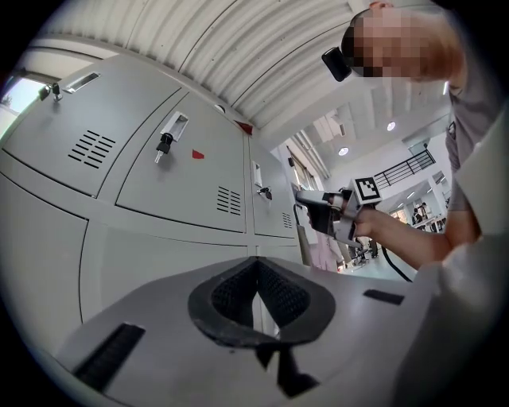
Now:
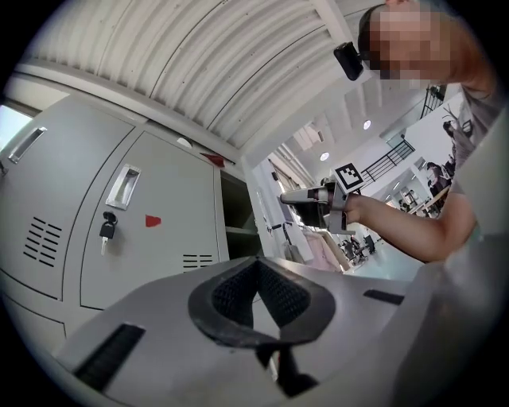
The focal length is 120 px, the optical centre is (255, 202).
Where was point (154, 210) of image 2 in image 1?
[199, 149]
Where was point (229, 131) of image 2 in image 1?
[252, 111]
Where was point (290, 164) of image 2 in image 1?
[307, 153]
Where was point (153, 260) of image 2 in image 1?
[195, 183]
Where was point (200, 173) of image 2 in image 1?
[234, 135]
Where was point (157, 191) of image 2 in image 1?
[202, 137]
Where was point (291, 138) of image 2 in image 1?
[311, 127]
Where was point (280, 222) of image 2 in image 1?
[291, 204]
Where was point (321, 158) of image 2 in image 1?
[340, 153]
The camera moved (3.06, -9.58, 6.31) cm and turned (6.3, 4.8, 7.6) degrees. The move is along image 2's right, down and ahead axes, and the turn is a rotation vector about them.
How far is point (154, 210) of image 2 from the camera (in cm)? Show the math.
Match in image 1: (199, 149)
Lens distortion: too large to triangulate
Depth ≈ 19.9 cm
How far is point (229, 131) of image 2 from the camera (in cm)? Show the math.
Match in image 1: (252, 111)
Lens distortion: too large to triangulate
Depth ≈ 131.6 cm
